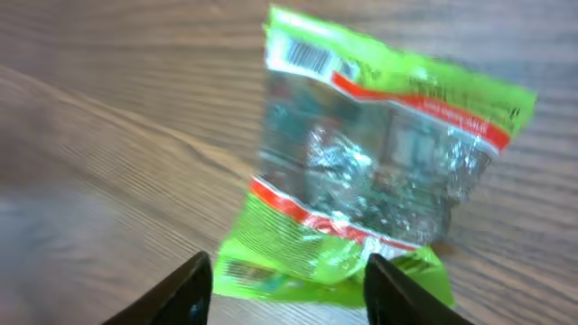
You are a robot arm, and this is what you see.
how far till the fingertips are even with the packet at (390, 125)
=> About 0.079m
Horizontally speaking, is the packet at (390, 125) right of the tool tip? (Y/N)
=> Y
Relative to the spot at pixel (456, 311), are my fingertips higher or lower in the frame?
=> Higher
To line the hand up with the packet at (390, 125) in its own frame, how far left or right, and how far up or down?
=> 0.055m to the right, 0.024m up
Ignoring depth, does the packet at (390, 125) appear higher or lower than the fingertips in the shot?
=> Higher
